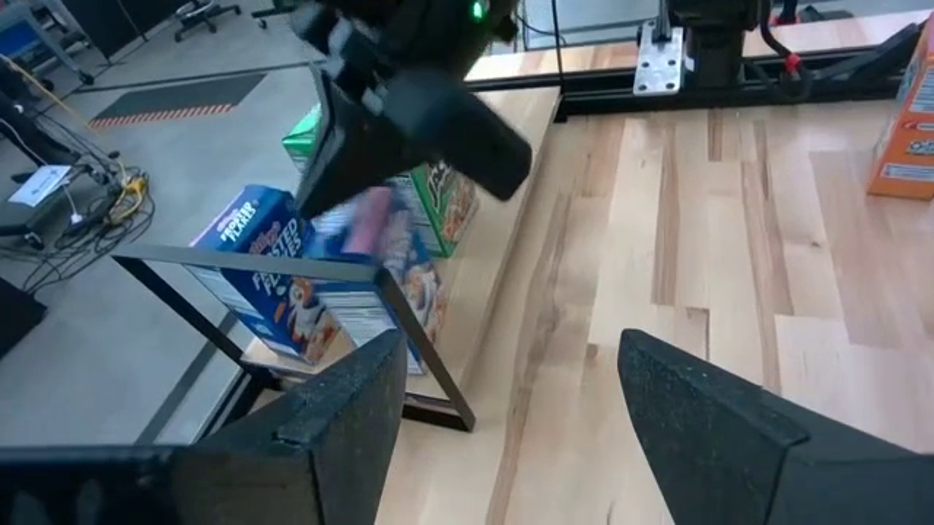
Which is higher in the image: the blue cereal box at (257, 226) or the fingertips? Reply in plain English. The blue cereal box at (257, 226) is higher in the image.
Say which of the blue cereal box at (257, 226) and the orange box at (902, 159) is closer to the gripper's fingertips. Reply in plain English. When the blue cereal box at (257, 226) and the orange box at (902, 159) are compared by distance to the fingertips, the closer is the blue cereal box.
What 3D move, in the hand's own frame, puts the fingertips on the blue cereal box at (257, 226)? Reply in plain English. Measured from the fingertips in gripper coordinates, the blue cereal box at (257, 226) lies 5.8 inches to the left, 0.9 inches down and 7.6 inches forward.
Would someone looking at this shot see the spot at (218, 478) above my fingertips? No.
